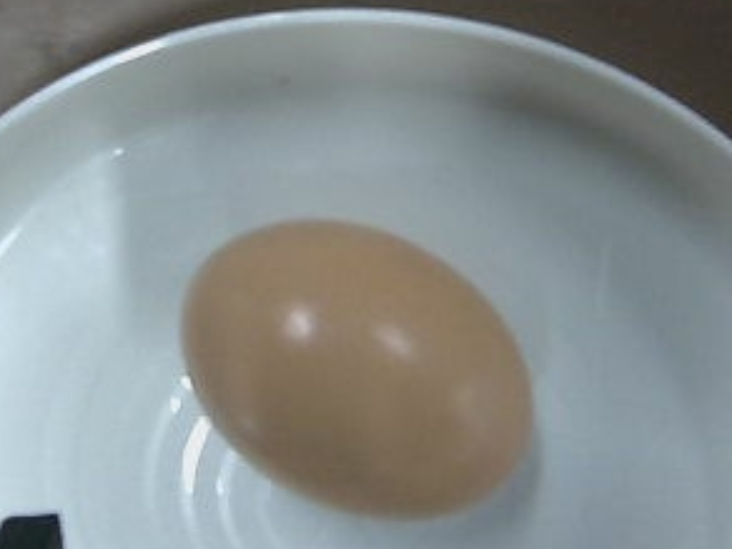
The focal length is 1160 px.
How far is the egg seen at column 354, row 367 from me, looking through this camera, in centimetres? Digits only.
Answer:
19.6
How far is the point at column 627, row 78 from me, looking through this camera, in centimetres? Digits only.
Answer:
16.7
How far is the point at column 299, row 13 from me, looking through this camera, in centimetres? Digits only.
Answer:
16.9
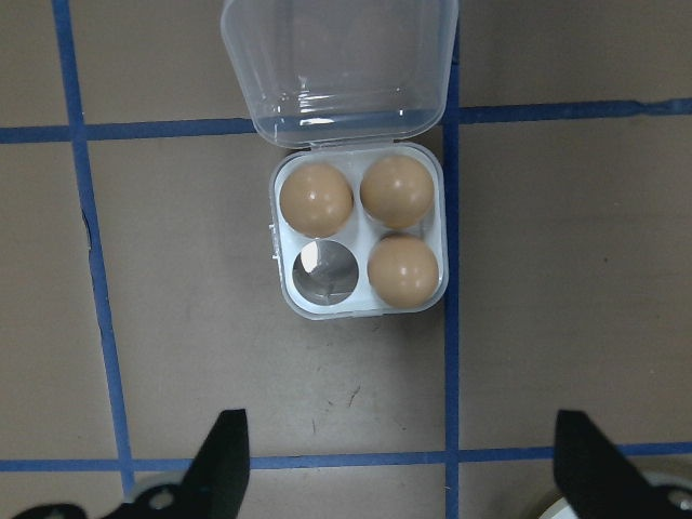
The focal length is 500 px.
How far is the egg tray seen at column 358, row 240 from me, looking through this camera, in centimetres? Digits only.
Answer:
30.2
How far is the point at column 353, row 493 from me, looking through this camera, in centimetres? Digits only.
Answer:
37.0
How far is the point at column 70, row 475 from me, looking through this camera, in centimetres? Digits only.
Answer:
37.1
